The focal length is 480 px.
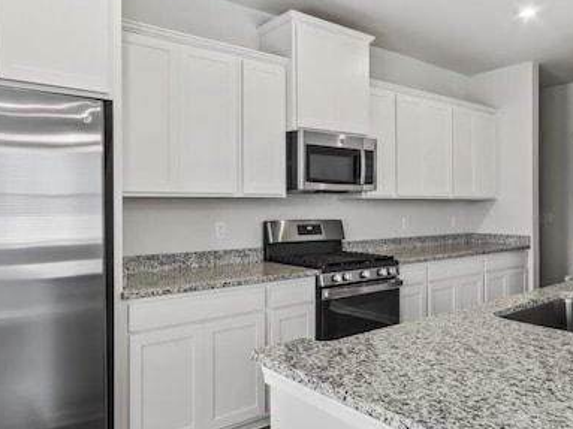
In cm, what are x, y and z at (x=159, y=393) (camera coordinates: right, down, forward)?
(-63, 88, 239)

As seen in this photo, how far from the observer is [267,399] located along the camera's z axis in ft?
9.25

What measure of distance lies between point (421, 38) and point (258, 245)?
7.52ft

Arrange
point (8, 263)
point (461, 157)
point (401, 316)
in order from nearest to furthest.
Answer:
point (8, 263), point (401, 316), point (461, 157)

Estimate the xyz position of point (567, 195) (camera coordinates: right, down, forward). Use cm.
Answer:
(324, -23, 557)

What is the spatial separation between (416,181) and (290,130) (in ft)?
5.02

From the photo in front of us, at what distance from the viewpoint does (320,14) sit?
3.51 metres

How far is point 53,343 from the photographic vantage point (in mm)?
1989

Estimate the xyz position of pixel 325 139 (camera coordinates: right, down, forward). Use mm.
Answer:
(271, -528, 3352)

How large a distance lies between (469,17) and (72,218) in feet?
10.4

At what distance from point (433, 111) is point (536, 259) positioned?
181 cm

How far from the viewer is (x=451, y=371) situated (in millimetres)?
1098

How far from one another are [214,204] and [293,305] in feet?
2.91

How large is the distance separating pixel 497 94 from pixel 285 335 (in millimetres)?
3626

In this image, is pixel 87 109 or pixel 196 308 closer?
pixel 87 109

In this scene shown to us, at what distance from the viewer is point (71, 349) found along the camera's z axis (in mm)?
2040

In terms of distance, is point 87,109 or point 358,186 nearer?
point 87,109

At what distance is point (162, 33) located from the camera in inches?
104

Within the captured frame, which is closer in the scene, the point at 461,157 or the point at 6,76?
the point at 6,76

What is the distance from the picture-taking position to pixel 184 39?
2738mm

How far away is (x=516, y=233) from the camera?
4784 millimetres

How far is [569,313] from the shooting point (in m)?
1.97

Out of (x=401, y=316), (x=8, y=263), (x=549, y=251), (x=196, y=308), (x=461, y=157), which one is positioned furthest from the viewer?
(x=549, y=251)
